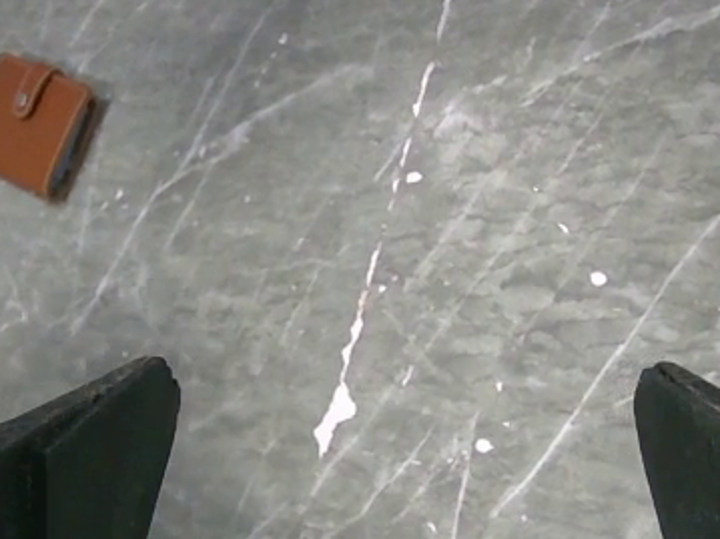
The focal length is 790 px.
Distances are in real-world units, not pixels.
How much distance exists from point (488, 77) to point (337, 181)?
98 mm

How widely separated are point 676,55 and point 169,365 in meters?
0.321

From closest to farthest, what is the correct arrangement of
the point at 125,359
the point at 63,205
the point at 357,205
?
1. the point at 357,205
2. the point at 125,359
3. the point at 63,205

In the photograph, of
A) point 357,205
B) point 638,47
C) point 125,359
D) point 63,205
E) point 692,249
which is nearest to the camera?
point 692,249

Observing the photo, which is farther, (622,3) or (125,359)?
(125,359)

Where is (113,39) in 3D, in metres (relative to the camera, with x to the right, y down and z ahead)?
(-0.164, -0.154, 0.544)

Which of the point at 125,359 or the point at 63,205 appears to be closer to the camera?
the point at 125,359

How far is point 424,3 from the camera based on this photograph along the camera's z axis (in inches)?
16.94

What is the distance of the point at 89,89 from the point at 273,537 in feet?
1.004

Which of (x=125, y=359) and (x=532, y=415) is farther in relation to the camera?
(x=125, y=359)

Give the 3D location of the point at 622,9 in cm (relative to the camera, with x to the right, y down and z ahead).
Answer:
(12.8, -12.7, 37.4)

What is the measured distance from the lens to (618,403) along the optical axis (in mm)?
341

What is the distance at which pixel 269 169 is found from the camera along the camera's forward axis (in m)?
0.460

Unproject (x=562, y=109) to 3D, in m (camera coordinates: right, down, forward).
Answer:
(0.099, -0.079, 0.379)

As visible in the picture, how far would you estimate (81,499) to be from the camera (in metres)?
0.115

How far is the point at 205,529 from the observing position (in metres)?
0.435

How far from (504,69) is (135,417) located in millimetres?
313

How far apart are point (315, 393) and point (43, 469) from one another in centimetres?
31.5

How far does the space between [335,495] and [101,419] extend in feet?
0.964

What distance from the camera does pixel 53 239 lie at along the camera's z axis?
21.07 inches

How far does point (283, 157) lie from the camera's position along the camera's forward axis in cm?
45.6

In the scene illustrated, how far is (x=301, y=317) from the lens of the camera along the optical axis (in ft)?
1.410

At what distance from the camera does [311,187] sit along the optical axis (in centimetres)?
44.3
